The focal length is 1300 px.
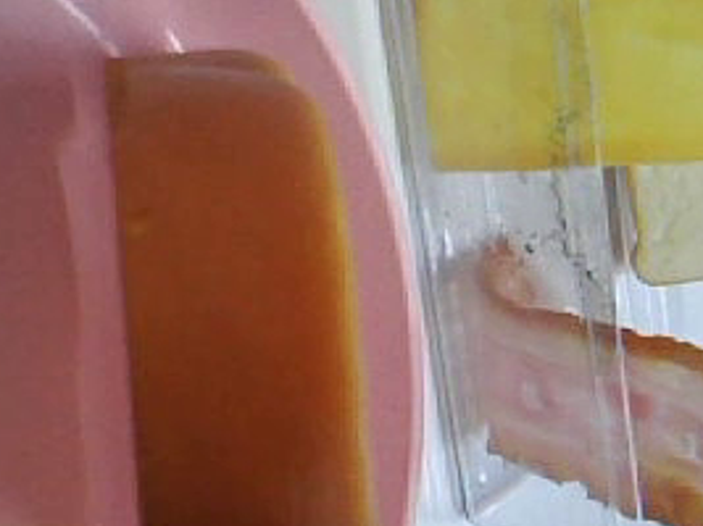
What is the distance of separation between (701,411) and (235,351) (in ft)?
0.663

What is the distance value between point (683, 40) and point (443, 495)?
13.1cm

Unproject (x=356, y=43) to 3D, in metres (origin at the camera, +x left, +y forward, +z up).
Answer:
(-0.001, 0.294, 0.049)

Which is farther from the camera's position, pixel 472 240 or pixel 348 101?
pixel 472 240

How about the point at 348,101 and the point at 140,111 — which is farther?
the point at 348,101

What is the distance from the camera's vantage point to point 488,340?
31.5cm

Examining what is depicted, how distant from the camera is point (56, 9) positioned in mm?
214

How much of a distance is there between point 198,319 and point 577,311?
0.681ft

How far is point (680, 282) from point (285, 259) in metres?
0.304

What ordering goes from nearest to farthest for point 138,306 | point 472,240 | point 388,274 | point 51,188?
point 138,306, point 51,188, point 388,274, point 472,240

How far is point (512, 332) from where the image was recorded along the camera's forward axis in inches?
12.13

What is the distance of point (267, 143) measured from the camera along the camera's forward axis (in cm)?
9.9

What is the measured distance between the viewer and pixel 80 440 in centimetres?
22.6

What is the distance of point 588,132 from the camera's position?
27.4cm

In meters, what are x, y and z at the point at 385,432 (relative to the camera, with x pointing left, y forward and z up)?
(-0.007, 0.254, -0.033)

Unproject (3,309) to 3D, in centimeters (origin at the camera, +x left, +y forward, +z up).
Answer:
(5.8, 21.2, -0.8)

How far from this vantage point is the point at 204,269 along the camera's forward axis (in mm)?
94

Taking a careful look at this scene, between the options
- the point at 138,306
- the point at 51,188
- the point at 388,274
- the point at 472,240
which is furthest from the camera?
the point at 472,240

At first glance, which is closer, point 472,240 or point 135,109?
point 135,109

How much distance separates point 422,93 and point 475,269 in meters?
0.044

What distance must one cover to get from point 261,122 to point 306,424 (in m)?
0.024

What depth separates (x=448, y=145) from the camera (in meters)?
0.302

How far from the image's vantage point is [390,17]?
30.0cm
